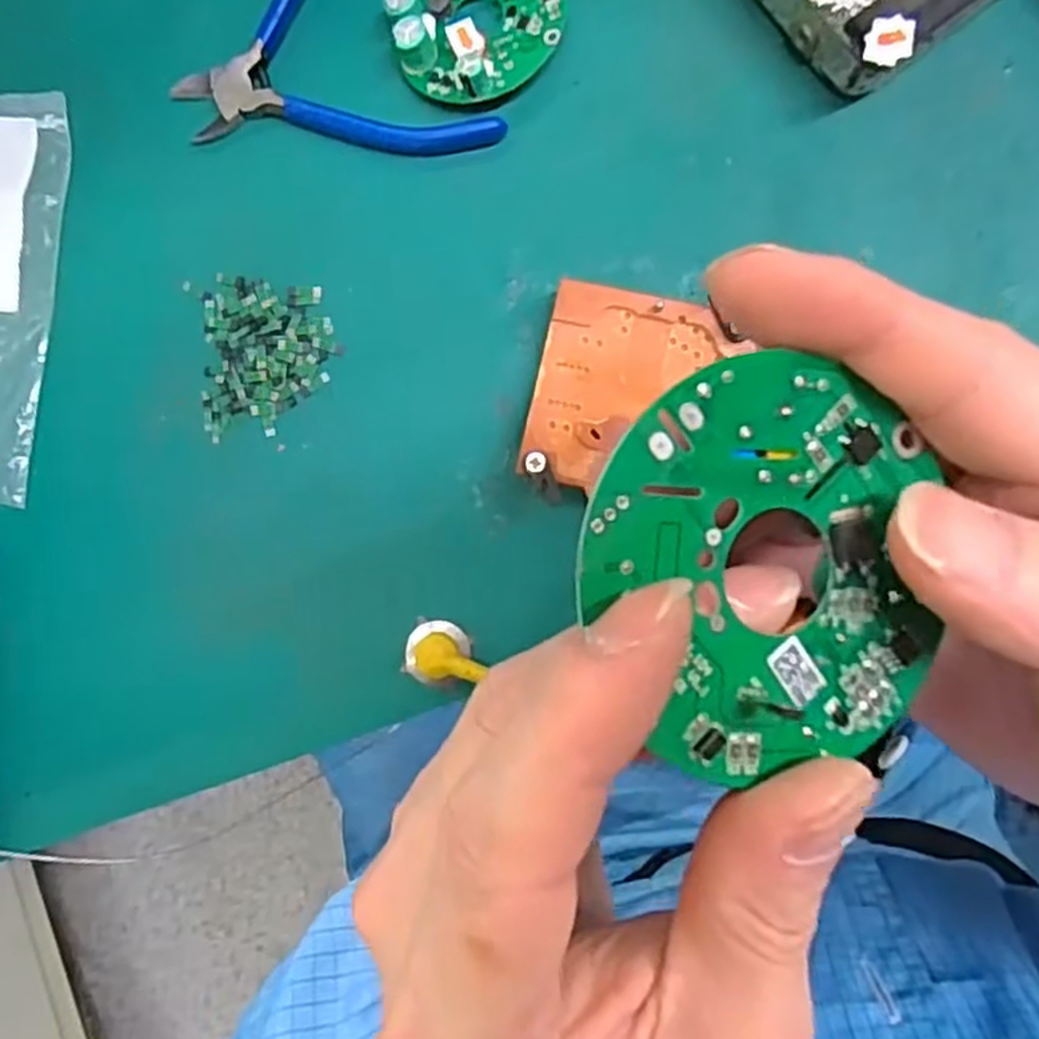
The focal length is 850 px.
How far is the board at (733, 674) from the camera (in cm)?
12.9
